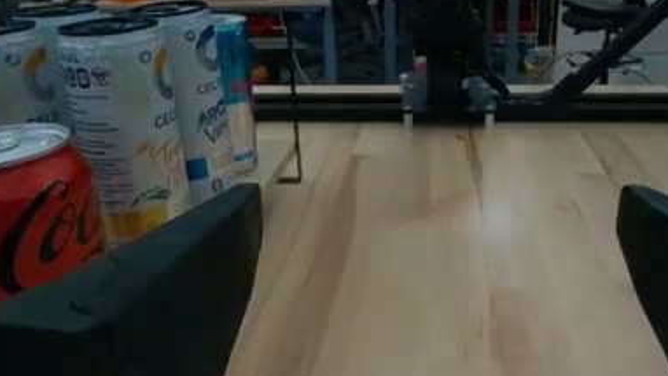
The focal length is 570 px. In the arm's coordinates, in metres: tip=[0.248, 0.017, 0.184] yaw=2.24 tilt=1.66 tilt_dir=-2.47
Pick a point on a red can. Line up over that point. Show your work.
Red can: pixel (7, 172)
Spot straight below the gripper: below the picture
Error right in the picture ≈ -0.162 m
Error up in the picture ≈ 0.100 m
Picture right, in the arm's axes = (cos(yaw), sin(yaw)) = (cos(2.24), sin(2.24)) = (-0.620, 0.784)
Picture up, in the arm's axes = (-sin(yaw), cos(yaw)) = (-0.784, -0.620)
Move = error right × picture right + error up × picture up = -0.162 × (-0.620, 0.784) + 0.100 × (-0.784, -0.620) = (0.022, -0.189) m
Target = tip + move = (0.248, 0.017) + (0.022, -0.189) = (0.270, -0.172) m
Distance to move = √(0.022² + (-0.189)²) = 0.190 m
Lined up already (within 0.02 m)? 0.190 ≥ 0.02, so no
